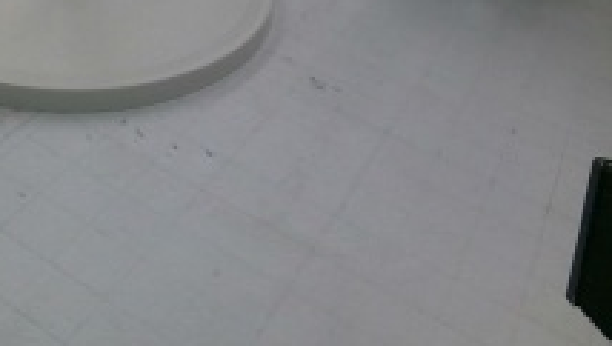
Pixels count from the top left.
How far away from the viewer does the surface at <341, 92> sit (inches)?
11.9 in.
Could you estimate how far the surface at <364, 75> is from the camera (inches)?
12.4 in.
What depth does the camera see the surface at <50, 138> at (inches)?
9.3 in.
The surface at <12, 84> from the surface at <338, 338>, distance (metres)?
0.160 m.
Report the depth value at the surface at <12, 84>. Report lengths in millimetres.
237 mm.
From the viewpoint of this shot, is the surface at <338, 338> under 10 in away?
Yes.
